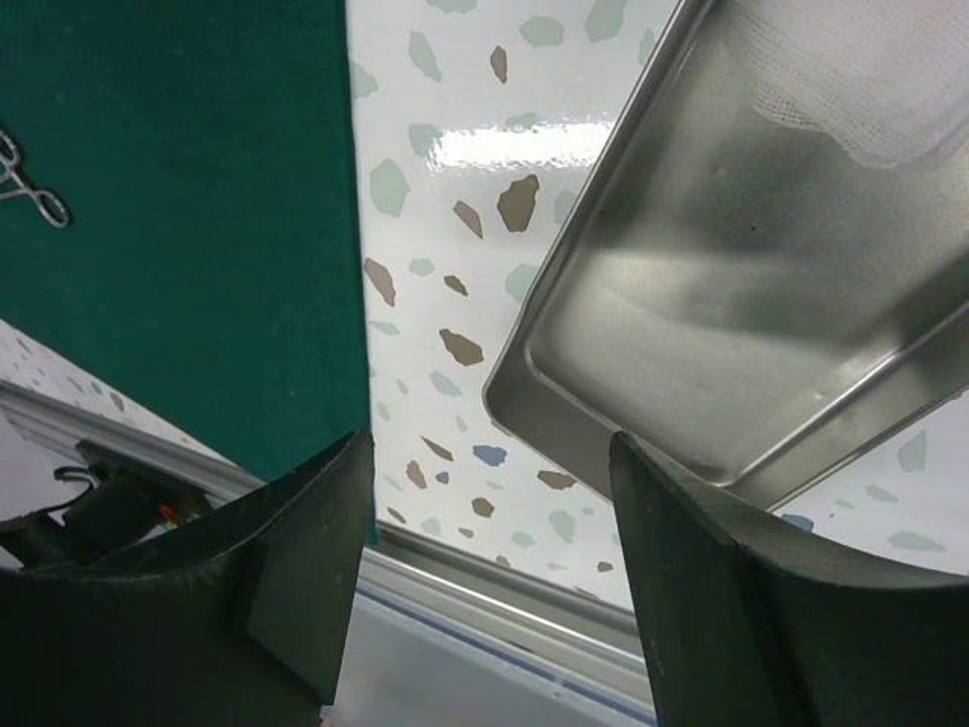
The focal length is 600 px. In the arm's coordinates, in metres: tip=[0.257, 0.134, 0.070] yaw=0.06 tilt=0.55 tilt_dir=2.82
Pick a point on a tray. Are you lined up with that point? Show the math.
Tray: pixel (748, 299)
Spot straight below the gripper: (590, 321)
Error right in the picture ≈ 0.044 m
Error up in the picture ≈ 0.022 m
Picture right, in the arm's axes = (cos(yaw), sin(yaw)) = (cos(0.06), sin(0.06)) = (0.998, 0.060)
Picture up, in the arm's axes = (-sin(yaw), cos(yaw)) = (-0.060, 0.998)
Move = error right · picture right + error up · picture up = 0.044 · (0.998, 0.060) + 0.022 · (-0.060, 0.998) = (0.043, 0.025) m
Target = tip + move = (0.257, 0.134) + (0.043, 0.025) = (0.300, 0.159) m
Distance to move = √(0.043² + 0.025²) = 0.050 m
Lined up (within 0.02 m)? 0.050 ≥ 0.02, so no
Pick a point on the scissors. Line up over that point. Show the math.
Scissors: pixel (49, 203)
Spot straight below the gripper: (590, 321)
Error right in the picture ≈ -0.317 m
Error up in the picture ≈ -0.025 m (measured in the arm's xy plane; from this camera angle, the point appears above the landing spot)
Picture right, in the arm's axes = (cos(yaw), sin(yaw)) = (cos(0.06), sin(0.06)) = (0.998, 0.060)
Picture up, in the arm's axes = (-sin(yaw), cos(yaw)) = (-0.060, 0.998)
Move = error right · picture right + error up · picture up = -0.317 · (0.998, 0.060) + (-0.025) · (-0.060, 0.998) = (-0.315, -0.044) m
Target = tip + move = (0.257, 0.134) + (-0.315, -0.044) = (-0.058, 0.090) m
Distance to move = √((-0.315)² + (-0.044)²) = 0.318 m
Lined up before the move (within 0.02 m)? 0.318 ≥ 0.02, so no
